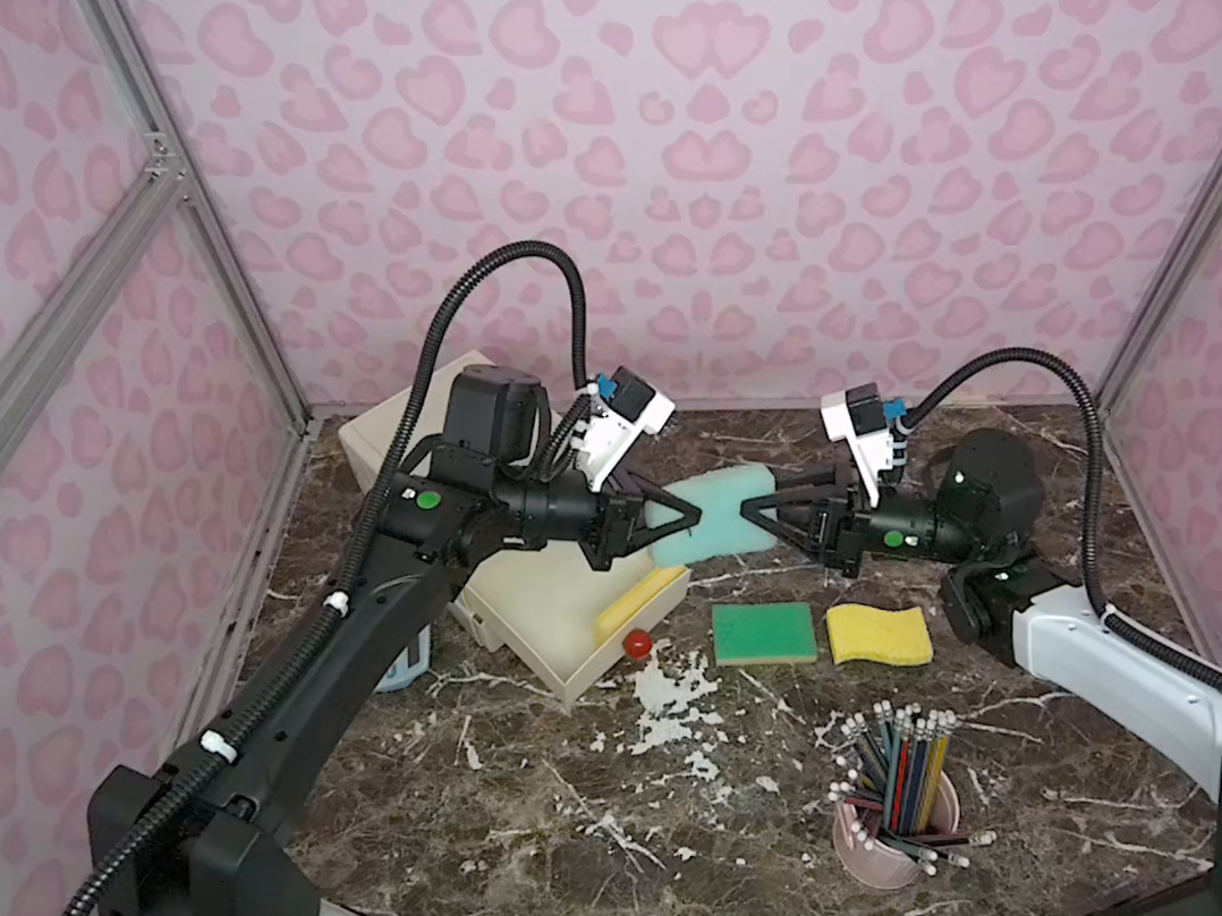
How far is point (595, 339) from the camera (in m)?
1.19
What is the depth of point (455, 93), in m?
0.93
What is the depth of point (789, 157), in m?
0.99
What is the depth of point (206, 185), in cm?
99.2
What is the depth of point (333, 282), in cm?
110.9
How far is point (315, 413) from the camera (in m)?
1.28
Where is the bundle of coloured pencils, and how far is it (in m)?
(890, 763), 0.777 m
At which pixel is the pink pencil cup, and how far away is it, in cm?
(868, 865), 82.5 cm
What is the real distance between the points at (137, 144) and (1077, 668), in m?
1.03
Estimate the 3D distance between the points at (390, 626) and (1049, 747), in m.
0.73
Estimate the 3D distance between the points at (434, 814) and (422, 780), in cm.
3.9
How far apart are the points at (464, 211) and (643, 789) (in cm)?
70.4
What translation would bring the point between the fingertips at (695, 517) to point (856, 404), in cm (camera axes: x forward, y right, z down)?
-5.9, 12.2, -9.1
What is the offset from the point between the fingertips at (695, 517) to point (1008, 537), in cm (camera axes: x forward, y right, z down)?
-7.1, 23.5, 1.2
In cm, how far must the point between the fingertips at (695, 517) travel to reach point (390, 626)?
29.0
